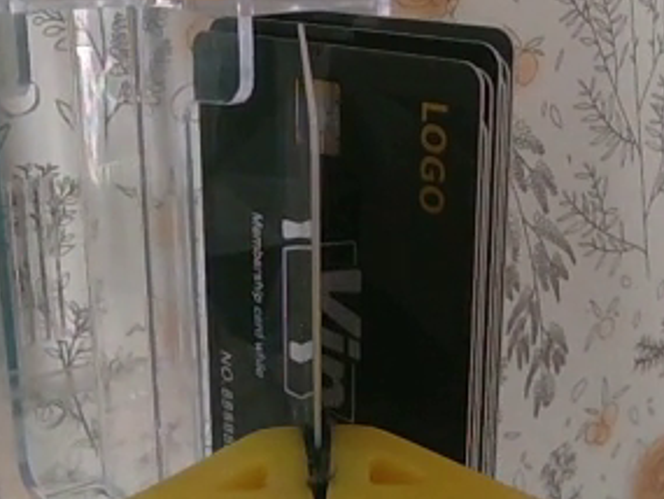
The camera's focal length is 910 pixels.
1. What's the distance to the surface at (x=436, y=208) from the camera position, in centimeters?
roughly 12.1cm
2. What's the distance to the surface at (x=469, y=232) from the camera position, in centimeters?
roughly 11.8cm
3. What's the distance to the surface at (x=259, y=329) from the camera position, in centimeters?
roughly 15.1cm
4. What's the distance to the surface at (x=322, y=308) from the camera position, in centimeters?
roughly 14.3cm
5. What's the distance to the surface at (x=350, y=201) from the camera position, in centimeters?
roughly 13.2cm
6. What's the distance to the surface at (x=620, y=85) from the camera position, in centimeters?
roughly 30.0cm
